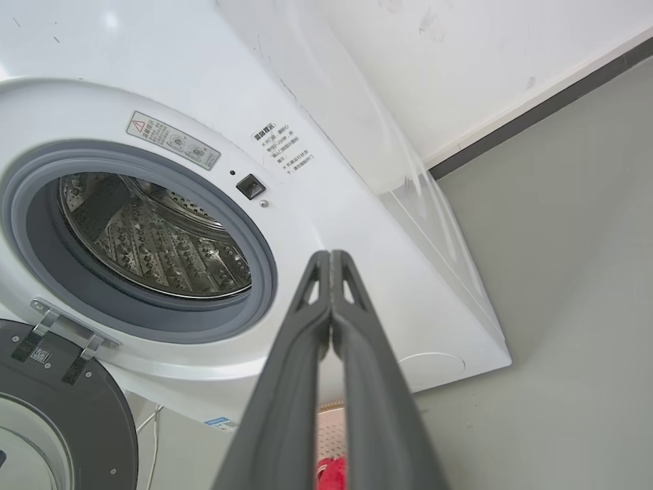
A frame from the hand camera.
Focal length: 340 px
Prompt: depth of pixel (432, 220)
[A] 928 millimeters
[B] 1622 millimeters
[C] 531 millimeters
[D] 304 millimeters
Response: C

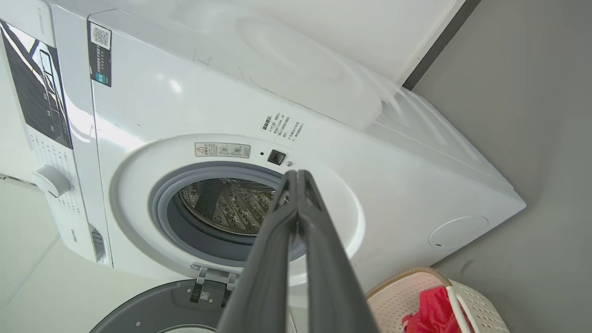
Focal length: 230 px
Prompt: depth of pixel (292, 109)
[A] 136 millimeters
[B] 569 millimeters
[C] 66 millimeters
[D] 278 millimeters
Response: D

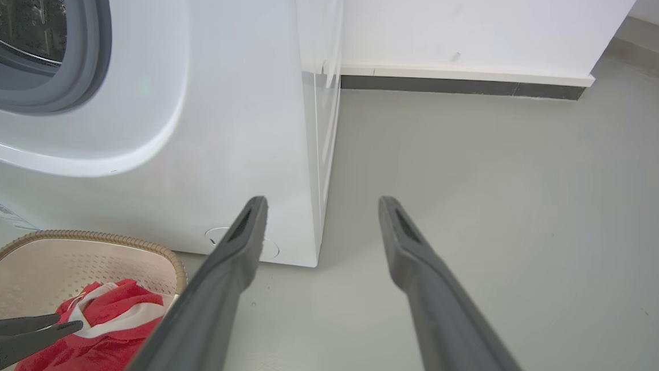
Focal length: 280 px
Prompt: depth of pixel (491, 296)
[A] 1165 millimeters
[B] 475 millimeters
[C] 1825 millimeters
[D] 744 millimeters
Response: B

